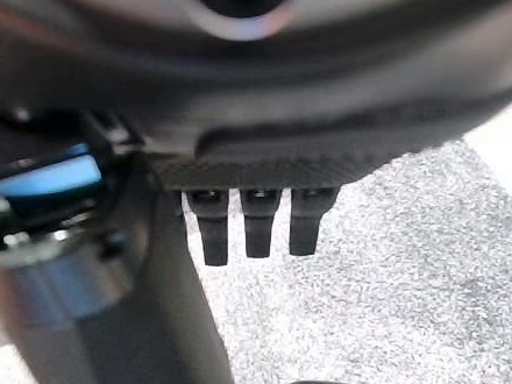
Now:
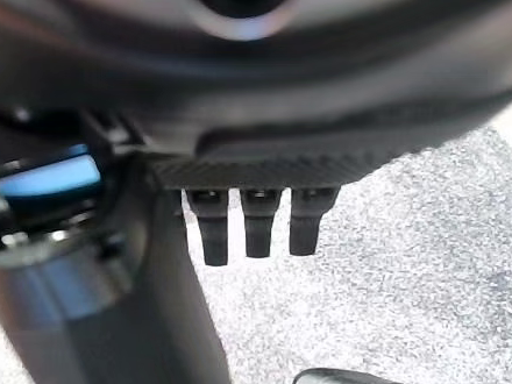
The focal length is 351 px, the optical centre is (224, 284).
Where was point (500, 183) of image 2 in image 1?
[470, 191]
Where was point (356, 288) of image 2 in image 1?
[336, 300]
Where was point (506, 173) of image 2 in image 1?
[475, 181]
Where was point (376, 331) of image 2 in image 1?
[356, 341]
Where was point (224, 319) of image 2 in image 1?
hidden
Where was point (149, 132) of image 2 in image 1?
on the gripper
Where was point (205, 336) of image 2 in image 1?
on the gripper
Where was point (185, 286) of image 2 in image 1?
on the gripper
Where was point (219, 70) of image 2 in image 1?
on the gripper
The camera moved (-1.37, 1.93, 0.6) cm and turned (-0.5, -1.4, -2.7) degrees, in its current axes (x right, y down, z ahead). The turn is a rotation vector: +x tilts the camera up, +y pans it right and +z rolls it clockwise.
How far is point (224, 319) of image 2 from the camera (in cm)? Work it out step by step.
Same point in image 1: hidden, so can't triangulate
Estimated depth ~ 46.2 cm
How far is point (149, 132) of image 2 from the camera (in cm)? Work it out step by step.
Same point in image 1: it moves with the camera, so can't triangulate
Estimated depth ~ 5.5 cm
